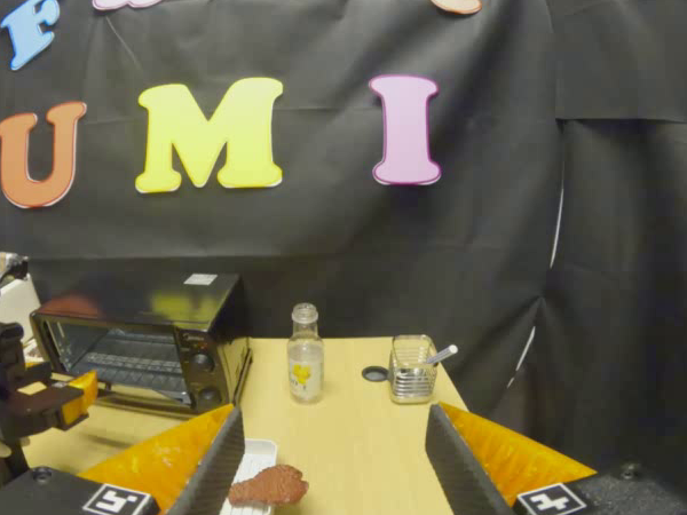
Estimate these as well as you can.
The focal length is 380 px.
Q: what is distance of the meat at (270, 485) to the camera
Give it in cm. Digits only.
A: 29.9
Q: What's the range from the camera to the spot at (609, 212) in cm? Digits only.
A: 64.0
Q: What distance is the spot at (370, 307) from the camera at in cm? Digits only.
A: 85.1
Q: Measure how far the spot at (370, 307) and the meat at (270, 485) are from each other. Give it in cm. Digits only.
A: 58.3
